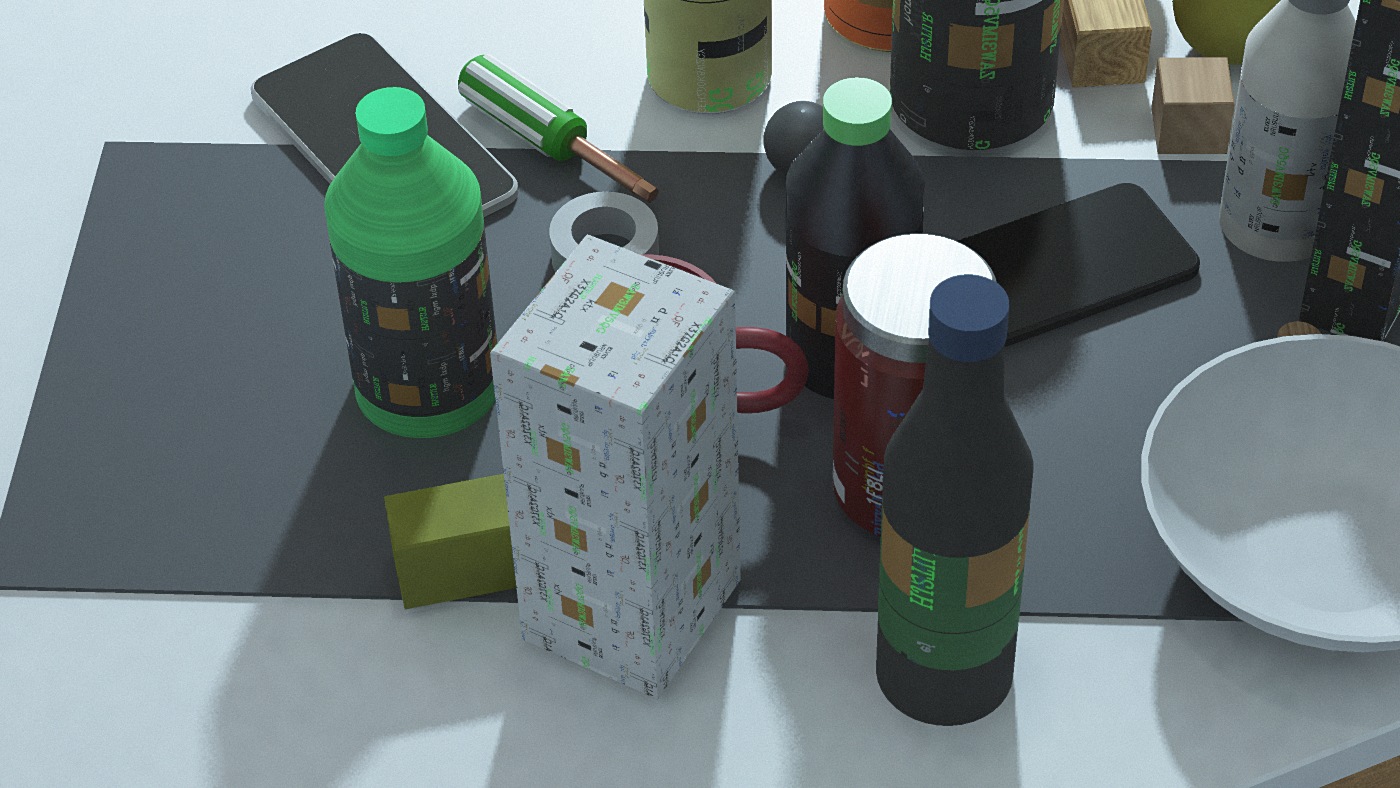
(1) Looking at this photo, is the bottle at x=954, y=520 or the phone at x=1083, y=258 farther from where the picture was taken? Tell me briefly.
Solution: The more distant is the phone.
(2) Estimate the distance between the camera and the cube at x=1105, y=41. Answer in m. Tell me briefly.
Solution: Around 1.48m.
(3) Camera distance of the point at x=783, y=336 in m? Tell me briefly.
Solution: Somewhere near 1.30m.
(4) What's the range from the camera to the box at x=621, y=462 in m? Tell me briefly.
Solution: I'd say 1.13m.
